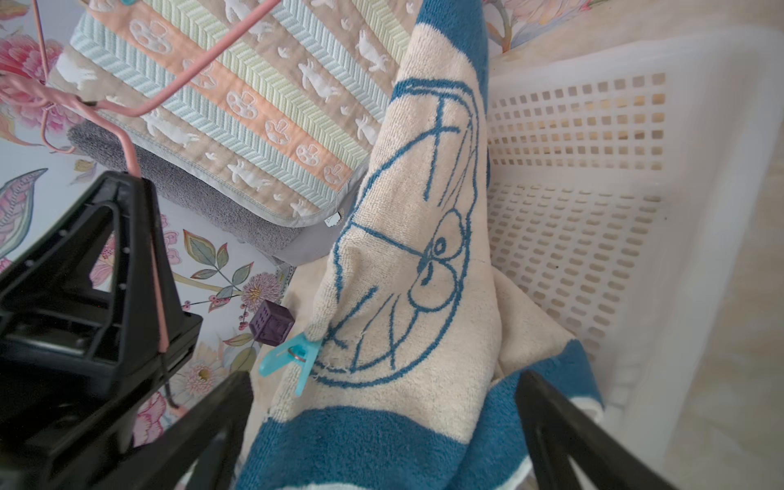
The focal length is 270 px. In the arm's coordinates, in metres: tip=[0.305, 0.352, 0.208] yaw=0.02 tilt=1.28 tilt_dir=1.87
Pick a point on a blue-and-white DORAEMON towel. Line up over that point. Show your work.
Blue-and-white DORAEMON towel: pixel (428, 330)
Spot straight below the gripper: (558, 442)
Offset right in the image ≈ -0.046 m
Offset up in the image ≈ 0.064 m
Image right, in the arm's axes = (cos(yaw), sin(yaw)) = (cos(0.02), sin(0.02)) = (1.000, 0.020)
Image up, in the arm's axes = (-sin(yaw), cos(yaw)) = (-0.020, 1.000)
Move = offset right × image right + offset up × image up = -0.046 × (1.000, 0.020) + 0.064 × (-0.020, 1.000) = (-0.047, 0.063) m
New position = tip + move = (0.305, 0.352) + (-0.047, 0.063) = (0.258, 0.415) m
Distance to move = √((-0.047)² + 0.063²) = 0.079 m
Lined up already (within 0.02 m)? 0.079 ≥ 0.02, so no
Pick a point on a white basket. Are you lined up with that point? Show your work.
White basket: pixel (633, 133)
Spot straight below the gripper: (558, 442)
Offset right in the image ≈ 0.138 m
Offset up in the image ≈ 0.177 m
Image right, in the arm's axes = (cos(yaw), sin(yaw)) = (cos(0.02), sin(0.02)) = (1.000, 0.020)
Image up, in the arm's axes = (-sin(yaw), cos(yaw)) = (-0.020, 1.000)
Move = offset right × image right + offset up × image up = 0.138 × (1.000, 0.020) + 0.177 × (-0.020, 1.000) = (0.134, 0.180) m
New position = tip + move = (0.305, 0.352) + (0.134, 0.180) = (0.439, 0.532) m
Distance to move = √(0.134² + 0.180²) = 0.224 m
Lined up (within 0.02 m)? 0.224 ≥ 0.02, so no
